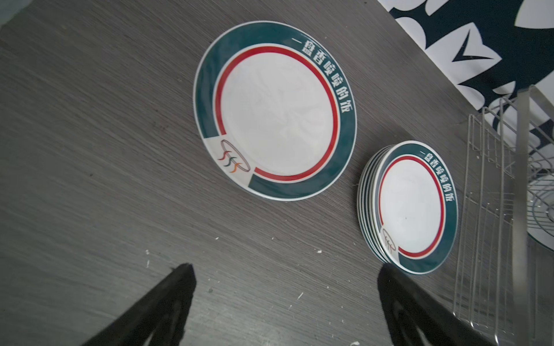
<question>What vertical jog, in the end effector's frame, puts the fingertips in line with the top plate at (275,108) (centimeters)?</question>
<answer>up 3.8 cm</answer>
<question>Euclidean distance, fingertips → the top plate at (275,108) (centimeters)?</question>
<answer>19.0 cm</answer>
